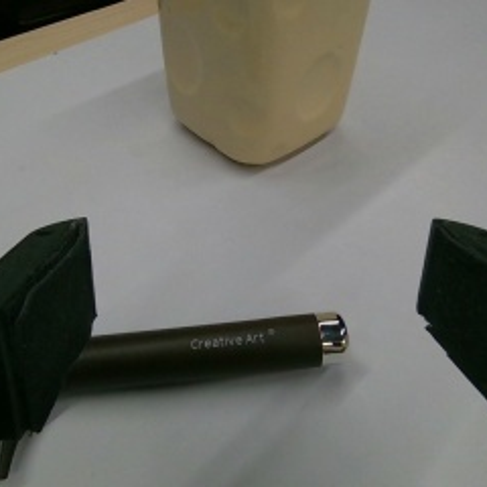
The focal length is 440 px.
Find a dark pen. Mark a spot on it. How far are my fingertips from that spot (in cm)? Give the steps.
Where the fingertips would meet: pixel (268, 251), depth: about 11.2 cm
Dark pen: pixel (205, 352), depth: about 14.8 cm
Ahead = object depth - fingertip depth = 14.8 - 11.2 = 3.6 cm
Right of the fingertips: about -1.8 cm
Down from the fingertips: about 3.4 cm
Total distance = sqrt(ahead^2 + right^2 + down^2) = sqrt(3.6^2 + (-1.8)^2 + 3.4^2) = 5.3 cm
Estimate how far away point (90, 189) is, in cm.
22.7
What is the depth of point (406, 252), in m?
0.200
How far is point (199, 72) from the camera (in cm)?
21.4
